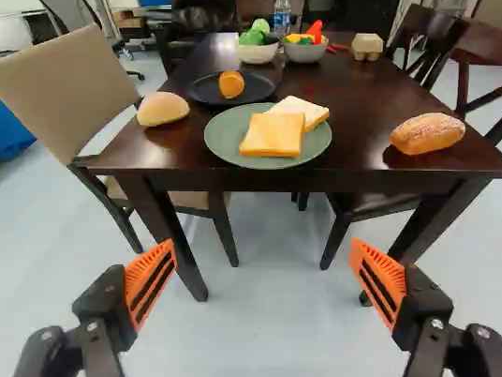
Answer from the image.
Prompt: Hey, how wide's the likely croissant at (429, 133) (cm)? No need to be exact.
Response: about 7 cm

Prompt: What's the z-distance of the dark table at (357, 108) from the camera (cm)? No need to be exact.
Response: about 56 cm

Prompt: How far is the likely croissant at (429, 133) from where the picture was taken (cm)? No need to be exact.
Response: about 39 cm

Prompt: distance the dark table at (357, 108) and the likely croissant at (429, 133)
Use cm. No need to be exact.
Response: about 21 cm

